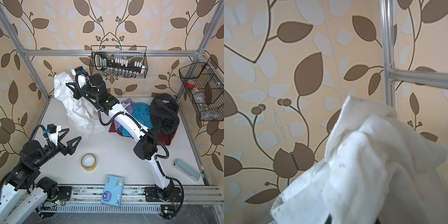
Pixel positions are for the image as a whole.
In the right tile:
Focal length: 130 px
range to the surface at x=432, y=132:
40.9 centimeters.
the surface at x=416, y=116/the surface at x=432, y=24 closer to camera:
The surface at x=432, y=24.
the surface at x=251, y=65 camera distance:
41.1 centimeters.
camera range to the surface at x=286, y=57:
42.8 centimeters.
